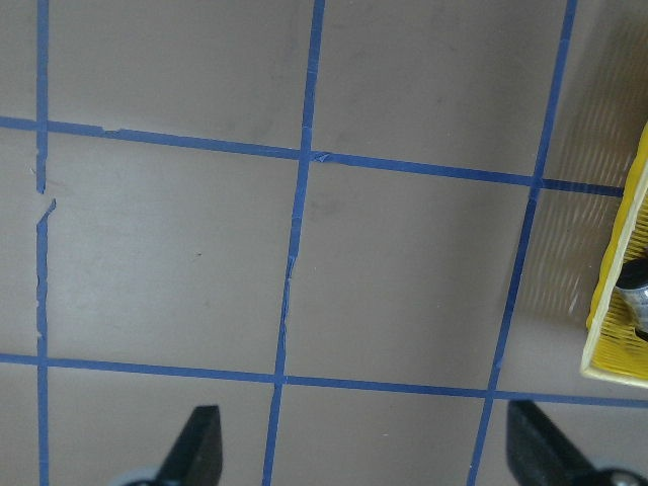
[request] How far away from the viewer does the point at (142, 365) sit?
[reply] around 19.5in
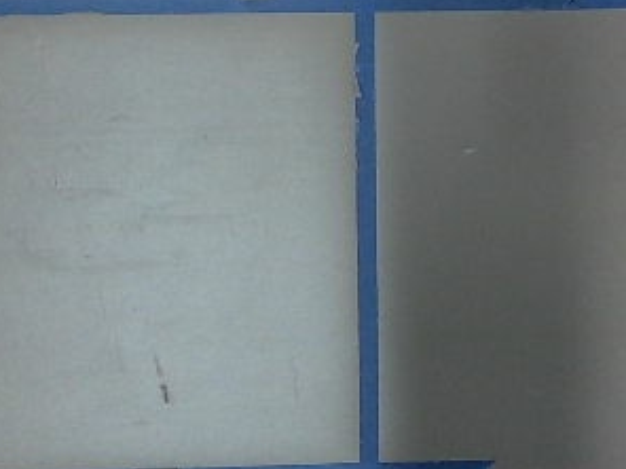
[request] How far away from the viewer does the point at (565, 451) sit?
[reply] around 20.0in
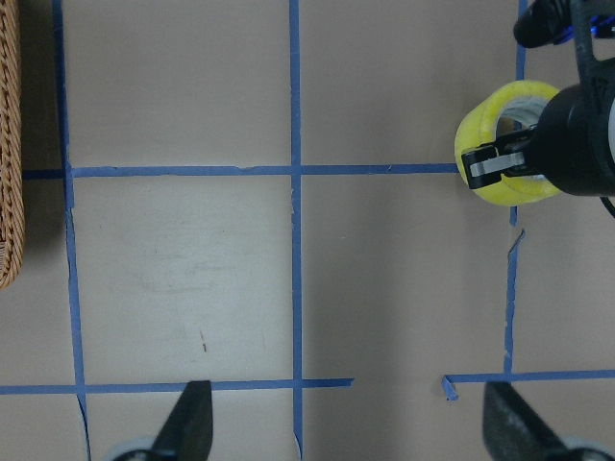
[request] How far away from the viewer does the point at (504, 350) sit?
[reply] around 20.0in
